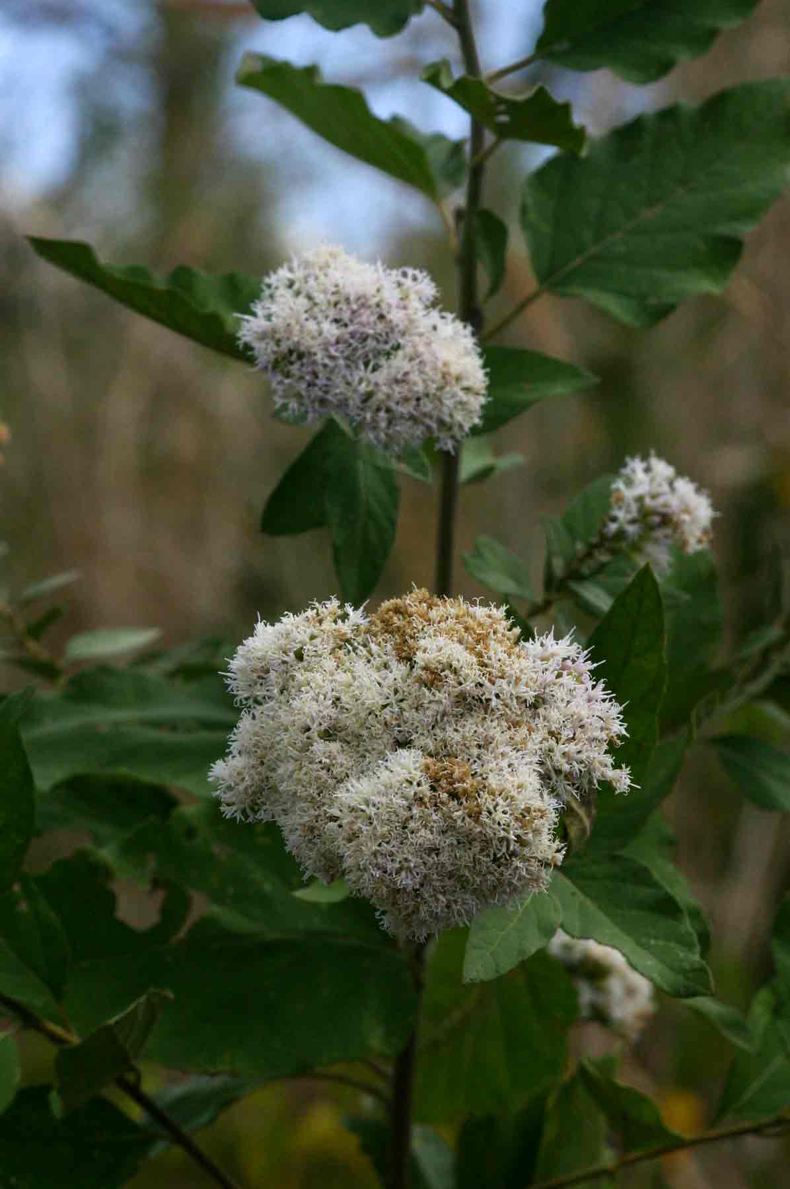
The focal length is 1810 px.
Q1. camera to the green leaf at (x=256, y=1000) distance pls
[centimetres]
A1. 43.5cm

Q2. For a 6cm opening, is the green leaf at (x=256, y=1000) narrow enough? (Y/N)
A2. Y

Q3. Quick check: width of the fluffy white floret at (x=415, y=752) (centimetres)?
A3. 7.8cm

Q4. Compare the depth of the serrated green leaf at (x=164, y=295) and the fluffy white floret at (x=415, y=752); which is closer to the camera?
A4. the fluffy white floret

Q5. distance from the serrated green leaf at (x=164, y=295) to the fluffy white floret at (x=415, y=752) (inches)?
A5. 5.3in

